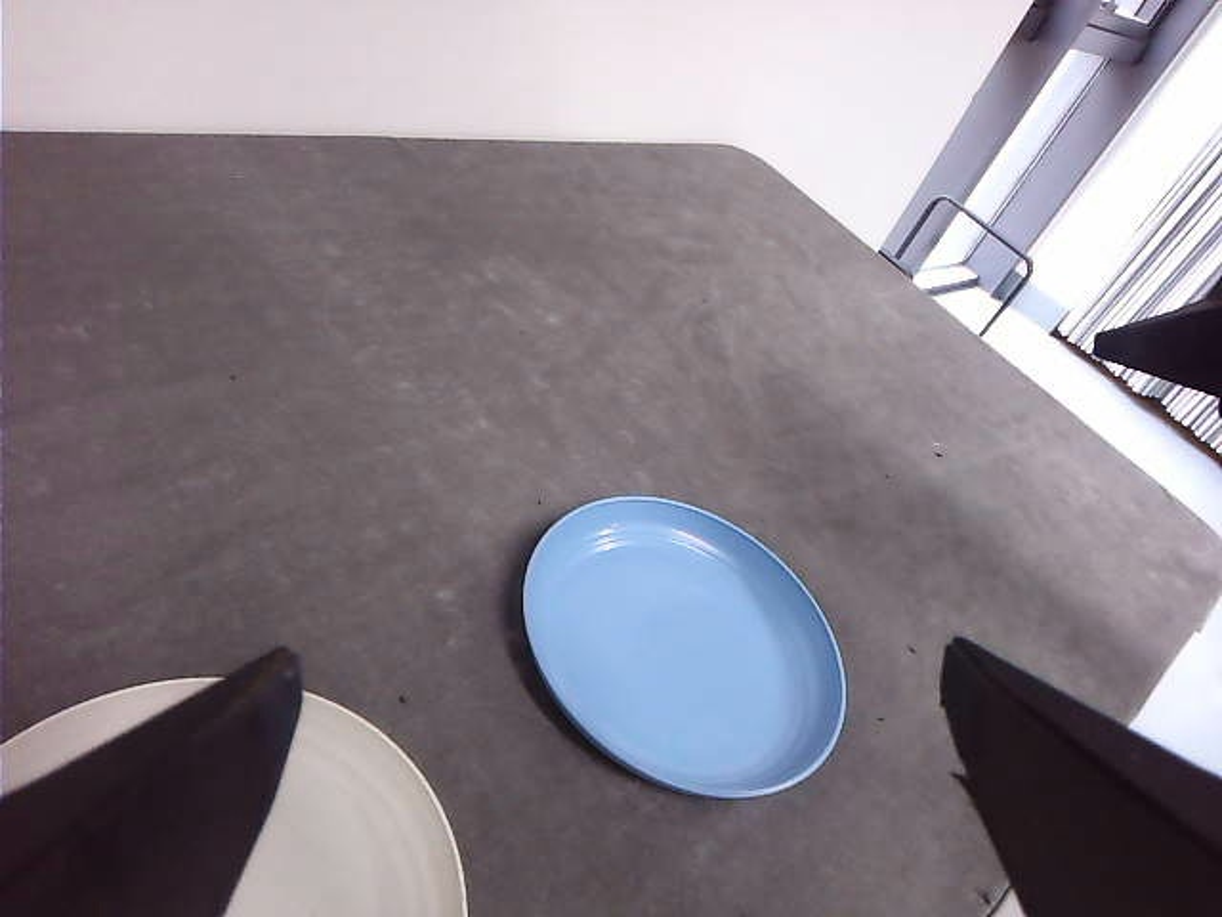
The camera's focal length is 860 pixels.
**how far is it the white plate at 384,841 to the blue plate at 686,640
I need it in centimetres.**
Estimated: 20.4 cm.

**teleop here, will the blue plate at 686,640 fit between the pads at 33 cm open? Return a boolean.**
true

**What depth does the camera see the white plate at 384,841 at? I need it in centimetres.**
About 37.0 cm.

